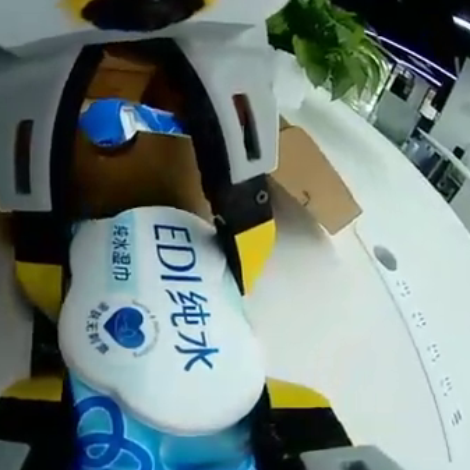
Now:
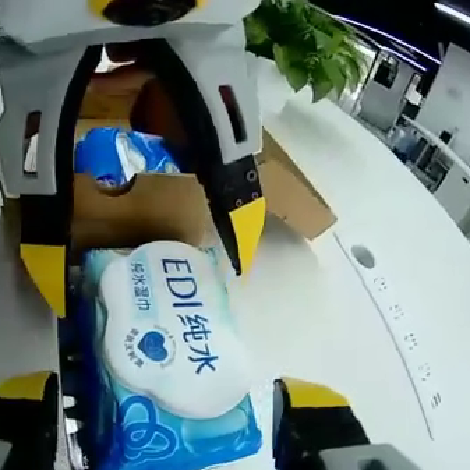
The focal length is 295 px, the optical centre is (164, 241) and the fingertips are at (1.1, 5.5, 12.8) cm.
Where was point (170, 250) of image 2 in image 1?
[167, 216]
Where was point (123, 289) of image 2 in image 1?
[97, 253]
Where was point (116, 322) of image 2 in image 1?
[80, 293]
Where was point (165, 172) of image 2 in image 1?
[171, 134]
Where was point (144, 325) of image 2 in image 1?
[117, 299]
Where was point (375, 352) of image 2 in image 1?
[398, 361]
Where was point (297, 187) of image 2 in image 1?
[320, 168]
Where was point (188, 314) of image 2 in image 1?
[181, 290]
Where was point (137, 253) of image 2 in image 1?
[123, 215]
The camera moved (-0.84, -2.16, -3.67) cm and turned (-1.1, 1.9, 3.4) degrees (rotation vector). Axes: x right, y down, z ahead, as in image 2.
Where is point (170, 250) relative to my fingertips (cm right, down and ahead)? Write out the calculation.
Match in image 1: (167, 216)
Lens distortion: small
Without the rotation = (167, 216) rotated by (1.1, -1.9, -3.4) degrees = (156, 210)
Disparity in y = 210 - 250 = -40 px
Pixels from centre = 210 - 241 = -31 px
Depth = (focal length * move down - pixels from centre * move ahead) / disparity = (295 * (-2.16) - (-31) * (-3.67)) / (-40) = (-637.2 - 113.77) / (-40) = -750.97 / (-40) = 18.8 cm
Right of the camera = (x - centre x) * depth / focal length = (170 - 164) * 18.8 / 295 = 0.4 cm
Down from the camera = (y - centre y) * depth / focal length = (250 - 241) * 18.8 / 295 = 0.6 cm
From the fingertips = (right, down, depth) - fingertips = (0.4, 0.6, 18.8) - (1.1, 5.5, 12.8) = (-0.7, -4.9, 6.0) cm
Between the fingers? no
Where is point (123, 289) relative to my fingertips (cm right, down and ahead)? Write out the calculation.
Match in image 1: (97, 253)
Lens distortion: small
Without the rotation = (97, 253) rotated by (1.1, -1.9, -3.4) degrees = (87, 252)
Disparity in y = 252 - 289 = -37 px
Pixels from centre = 252 - 241 = 11 px
Depth = (focal length * move down - pixels from centre * move ahead) / disparity = (295 * (-2.16) - 11 * (-3.67)) / (-37) = (-637.2 - (-40.37)) / (-37) = -596.83 / (-37) = 16.1 cm
Right of the camera = (x - centre x) * depth / focal length = (123 - 164) * 16.1 / 295 = -2.2 cm
Down from the camera = (y - centre y) * depth / focal length = (289 - 241) * 16.1 / 295 = 2.6 cm
From the fingertips = (right, down, depth) - fingertips = (-2.2, 2.6, 16.1) - (1.1, 5.5, 12.8) = (-3.3, -2.9, 3.3) cm
Between the fingers? no
